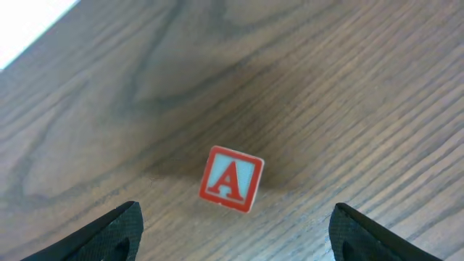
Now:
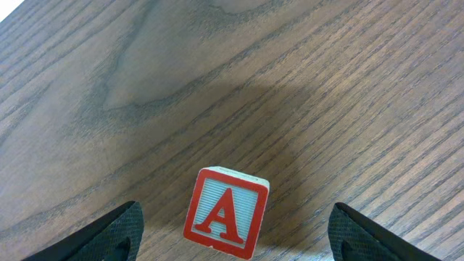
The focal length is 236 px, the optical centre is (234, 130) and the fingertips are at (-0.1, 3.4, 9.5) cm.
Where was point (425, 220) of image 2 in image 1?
[382, 191]
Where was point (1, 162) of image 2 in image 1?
[48, 145]
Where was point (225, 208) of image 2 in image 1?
[230, 176]
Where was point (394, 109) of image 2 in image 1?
[363, 106]
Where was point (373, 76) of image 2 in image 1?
[347, 80]
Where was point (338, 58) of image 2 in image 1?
[321, 65]
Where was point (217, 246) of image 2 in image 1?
[224, 203]
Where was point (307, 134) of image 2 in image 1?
[294, 125]
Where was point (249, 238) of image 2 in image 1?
[248, 197]
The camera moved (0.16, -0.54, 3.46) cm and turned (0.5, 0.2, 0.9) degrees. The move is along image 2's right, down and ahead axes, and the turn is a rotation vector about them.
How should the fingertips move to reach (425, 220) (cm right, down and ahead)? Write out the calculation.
In image 1: (382, 191)
Lens distortion: small
With the camera's turn undone = (382, 191) rotated by (-0.5, -0.2, -0.9) degrees = (382, 191)
Parallax in x = 382 - 425 = -43 px
Pixels from centre = 382 - 234 = 148 px
Depth = (focal length * move right - pixels from centre * move ahead) / parallax = (236 * 0.16 - 148 * 3.46) / (-43) = (37.76 - 512.08) / (-43) = -474.32 / (-43) = 11.0 cm
Right of the camera = (x - centre x) * depth / focal length = (425 - 234) * 11.0 / 236 = 8.9 cm
Down from the camera = (y - centre y) * depth / focal length = (220 - 130) * 11.0 / 236 = 4.2 cm
From the fingertips = (right, down, depth) - fingertips = (8.9, 4.2, 11.0) - (-0.1, 3.4, 9.5) = (9.0, 0.8, 1.5) cm
Between the fingers? no
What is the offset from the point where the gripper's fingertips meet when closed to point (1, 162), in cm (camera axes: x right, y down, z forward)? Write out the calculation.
In image 1: (48, 145)
Lens distortion: small
With the camera's turn undone = (48, 145) rotated by (-0.5, -0.2, -0.9) degrees = (47, 150)
Parallax in x = 47 - 1 = 46 px
Pixels from centre = 47 - 234 = -187 px
Depth = (focal length * move right - pixels from centre * move ahead) / parallax = (236 * 0.16 - (-187) * 3.46) / 46 = (37.76 - (-647.02)) / 46 = 684.78 / 46 = 14.9 cm
Right of the camera = (x - centre x) * depth / focal length = (1 - 234) * 14.9 / 236 = -14.7 cm
Down from the camera = (y - centre y) * depth / focal length = (162 - 130) * 14.9 / 236 = 2.0 cm
From the fingertips = (right, down, depth) - fingertips = (-14.7, 2.0, 14.9) - (-0.1, 3.4, 9.5) = (-14.6, -1.4, 5.4) cm
Between the fingers? no
